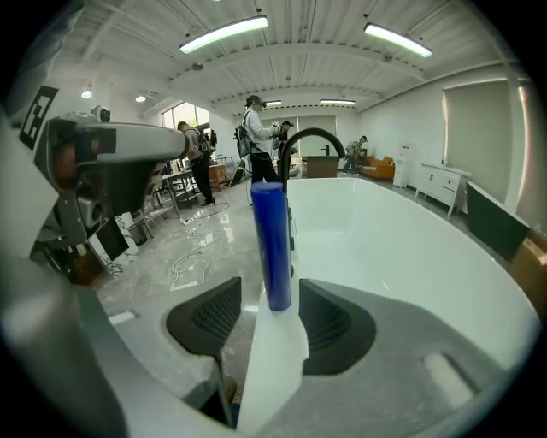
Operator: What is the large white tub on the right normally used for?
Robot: It is normally used for bathing.
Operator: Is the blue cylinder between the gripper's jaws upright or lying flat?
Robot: The blue cylinder is upright.
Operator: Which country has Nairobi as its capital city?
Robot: Kenya
Operator: distance from camera to the black curved faucet at (x=285, y=162)? Tell me briefly.
Robot: 0.41m or so.
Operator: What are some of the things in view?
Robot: Blue cylinder, white tub, black faucet, gripper jaws, people, ceiling lights, white cabinet
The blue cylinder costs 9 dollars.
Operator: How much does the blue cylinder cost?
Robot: The blue cylinder costs 9 dollars.
Operator: Work out which of pixel (x=211, y=167) and pixel (x=261, y=151) is closer to the camera. Answer in a sentence.
Robot: I'd say pixel (x=261, y=151).
